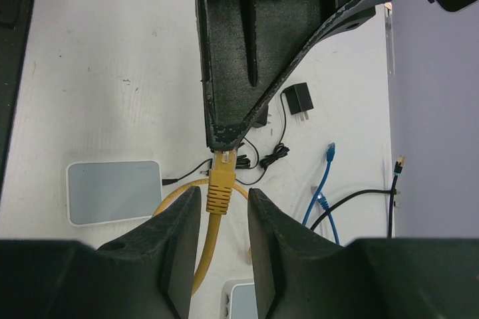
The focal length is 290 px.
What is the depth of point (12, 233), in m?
0.289
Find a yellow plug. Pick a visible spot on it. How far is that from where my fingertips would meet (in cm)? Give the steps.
Where the fingertips would meet: at (223, 194), depth ≈ 14.9 cm
Yellow plug: at (222, 172), depth ≈ 14.4 cm
Ahead = object depth - fingertip depth = 14.4 - 14.9 = -0.5 cm
Right of the fingertips ≈ 0.0 cm
Down from the fingertips ≈ -1.2 cm
Total distance = sqrt(ahead^2 + right^2 + down^2) = sqrt((-0.5)^2 + 0.0^2 + (-1.2)^2) = 1.3 cm
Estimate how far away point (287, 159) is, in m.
0.493
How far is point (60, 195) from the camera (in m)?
0.315
